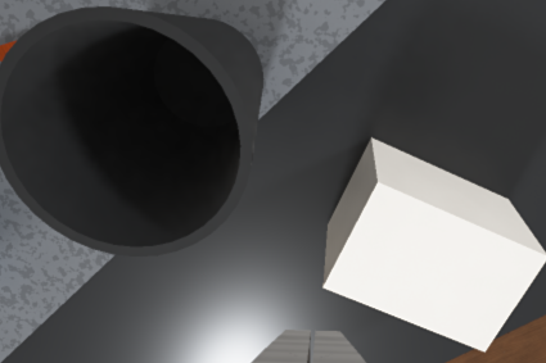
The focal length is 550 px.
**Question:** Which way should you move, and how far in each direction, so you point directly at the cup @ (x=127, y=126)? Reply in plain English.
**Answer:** 6.9 centimetres to the left and 2.8 centimetres up in the end effector's frame.

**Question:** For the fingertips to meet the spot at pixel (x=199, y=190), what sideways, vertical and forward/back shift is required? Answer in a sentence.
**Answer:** 3.8 centimetres to the left, 1.4 centimetres up and 6.1 centimetres forward to get there.

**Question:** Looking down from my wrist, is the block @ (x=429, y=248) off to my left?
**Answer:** no

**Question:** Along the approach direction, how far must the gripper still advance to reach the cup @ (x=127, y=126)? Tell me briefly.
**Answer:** About 8.8 centimetres, forward only.

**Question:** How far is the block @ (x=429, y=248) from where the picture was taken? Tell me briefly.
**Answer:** Close to 19.2 centimetres.

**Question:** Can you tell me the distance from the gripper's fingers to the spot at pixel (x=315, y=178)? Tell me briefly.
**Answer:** Looks like 12.4 centimetres.

